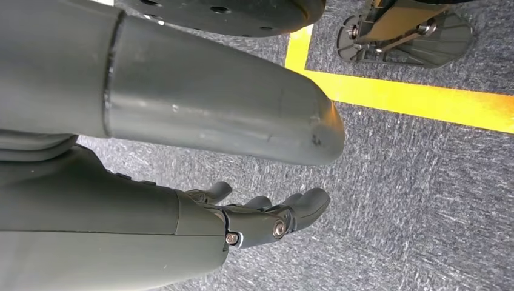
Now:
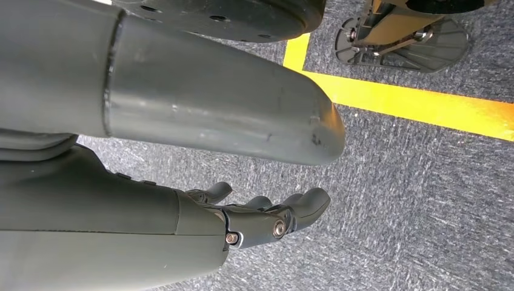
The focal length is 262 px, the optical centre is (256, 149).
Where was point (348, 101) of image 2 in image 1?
[351, 99]
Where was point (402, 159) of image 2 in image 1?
[407, 156]
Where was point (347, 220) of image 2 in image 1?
[353, 220]
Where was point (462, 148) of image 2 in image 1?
[469, 143]
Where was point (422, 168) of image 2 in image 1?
[428, 165]
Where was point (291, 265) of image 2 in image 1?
[298, 266]
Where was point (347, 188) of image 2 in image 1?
[353, 186]
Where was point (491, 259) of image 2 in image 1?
[503, 256]
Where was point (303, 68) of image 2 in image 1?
[306, 67]
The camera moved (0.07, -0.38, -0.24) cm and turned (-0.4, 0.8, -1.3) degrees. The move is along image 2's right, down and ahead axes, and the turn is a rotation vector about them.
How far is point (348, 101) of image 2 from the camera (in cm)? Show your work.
Match in image 1: (351, 99)
Lens distortion: small
With the camera's turn undone = (351, 99) rotated by (0.4, -0.8, 1.3) degrees = (348, 99)
Parallax in y = 99 - 101 = -2 px, too small to triangulate
Depth ~ 60.6 cm
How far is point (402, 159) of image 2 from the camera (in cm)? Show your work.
Match in image 1: (407, 156)
Lens distortion: small
With the camera's turn undone = (407, 156) rotated by (0.4, -0.8, 1.3) degrees = (402, 157)
Parallax in y = 157 - 159 = -2 px, too small to triangulate
Depth ~ 54.8 cm
